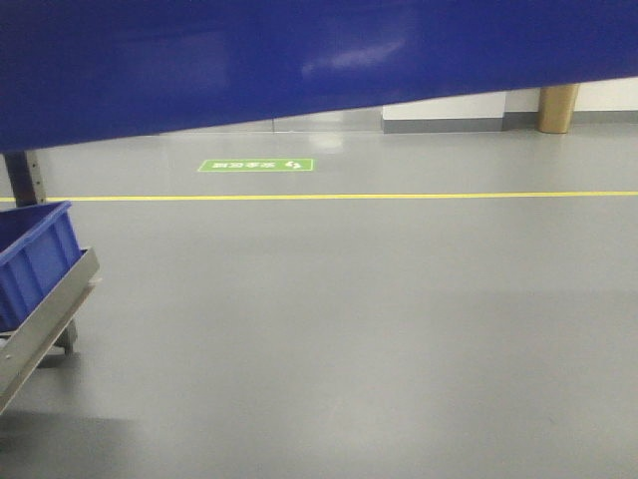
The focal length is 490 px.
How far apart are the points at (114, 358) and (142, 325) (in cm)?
18.2
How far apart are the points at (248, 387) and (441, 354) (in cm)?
58.3
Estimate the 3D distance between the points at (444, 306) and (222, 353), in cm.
77.7
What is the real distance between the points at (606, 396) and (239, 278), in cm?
129.1
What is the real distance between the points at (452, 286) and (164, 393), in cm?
106.1
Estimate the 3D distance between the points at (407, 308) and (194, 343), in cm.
72.5
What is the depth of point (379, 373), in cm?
141.7
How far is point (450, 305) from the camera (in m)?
1.73
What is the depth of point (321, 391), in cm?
135.8
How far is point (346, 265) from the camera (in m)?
2.02
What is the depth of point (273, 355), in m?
1.50
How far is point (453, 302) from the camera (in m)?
1.76
